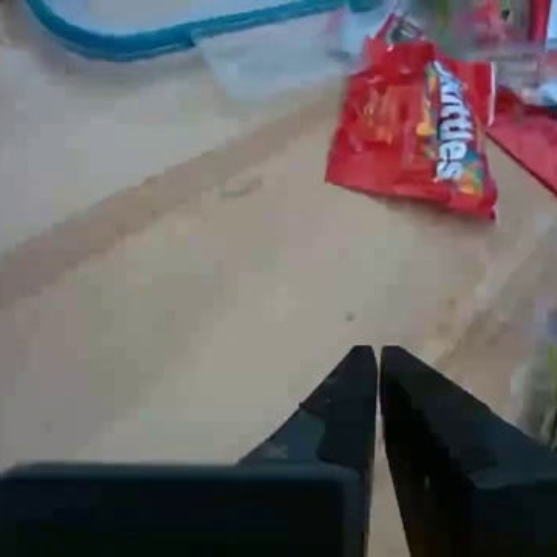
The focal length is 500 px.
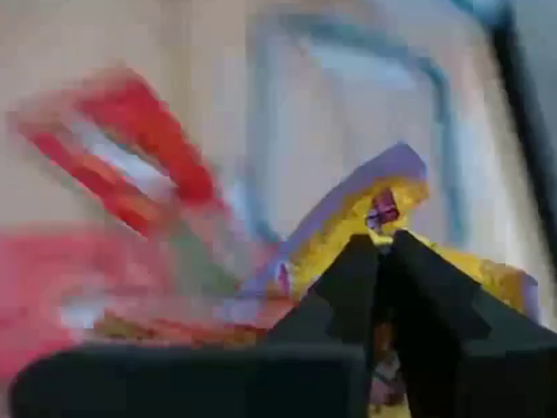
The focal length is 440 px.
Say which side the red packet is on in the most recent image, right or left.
Left.
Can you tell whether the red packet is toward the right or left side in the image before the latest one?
Right.
